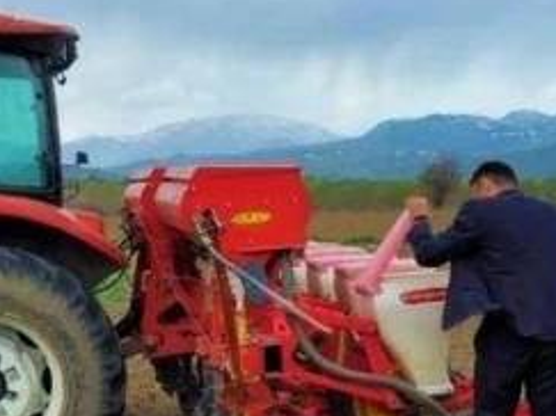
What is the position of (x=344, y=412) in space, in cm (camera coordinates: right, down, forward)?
(30, 92, 695)

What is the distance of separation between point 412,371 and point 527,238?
0.85 meters

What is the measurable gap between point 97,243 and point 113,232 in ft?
4.39

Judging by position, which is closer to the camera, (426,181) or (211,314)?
(211,314)

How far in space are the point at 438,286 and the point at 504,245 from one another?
0.57 metres

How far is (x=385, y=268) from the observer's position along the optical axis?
6793 mm

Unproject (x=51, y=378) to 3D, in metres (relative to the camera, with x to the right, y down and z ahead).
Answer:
(-1.01, 0.76, 6.81)

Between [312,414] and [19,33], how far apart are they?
224 centimetres

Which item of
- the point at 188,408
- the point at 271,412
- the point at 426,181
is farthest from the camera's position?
the point at 426,181

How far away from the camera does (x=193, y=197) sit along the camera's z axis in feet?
22.4

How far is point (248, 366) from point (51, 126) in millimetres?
1628

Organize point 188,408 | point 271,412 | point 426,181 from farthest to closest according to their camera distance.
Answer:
point 426,181 → point 188,408 → point 271,412

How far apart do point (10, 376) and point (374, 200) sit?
38548 millimetres

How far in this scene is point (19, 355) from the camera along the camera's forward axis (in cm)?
677

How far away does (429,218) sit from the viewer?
660cm

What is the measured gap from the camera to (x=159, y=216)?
292 inches

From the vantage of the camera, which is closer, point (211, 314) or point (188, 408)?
point (211, 314)

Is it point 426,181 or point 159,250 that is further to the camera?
point 426,181

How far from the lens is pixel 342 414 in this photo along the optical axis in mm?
6961

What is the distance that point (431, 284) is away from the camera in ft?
22.3

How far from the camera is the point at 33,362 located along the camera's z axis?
680cm

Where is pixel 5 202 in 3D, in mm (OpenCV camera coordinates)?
(-1221, -26, 6833)

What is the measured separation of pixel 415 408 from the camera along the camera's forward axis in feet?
22.1
